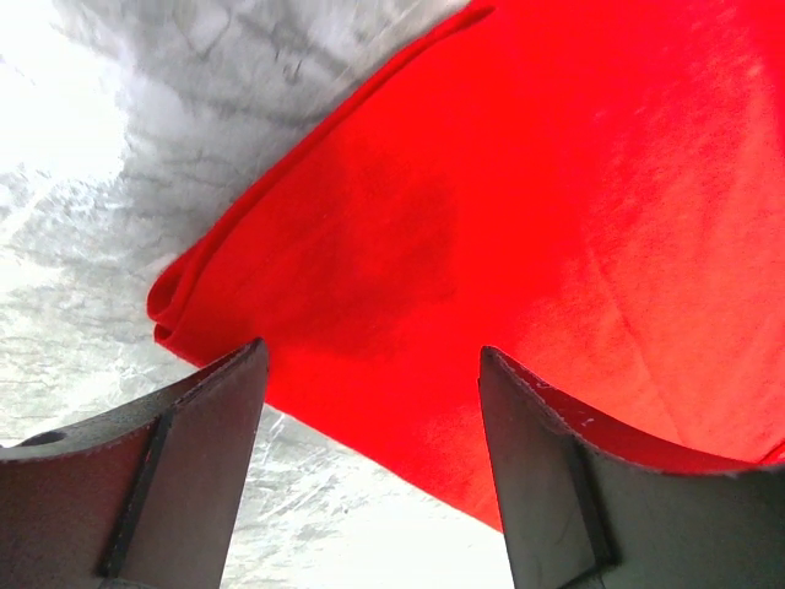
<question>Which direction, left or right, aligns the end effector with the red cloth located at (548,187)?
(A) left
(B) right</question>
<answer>B</answer>
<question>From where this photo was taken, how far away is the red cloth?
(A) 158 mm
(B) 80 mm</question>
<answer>A</answer>
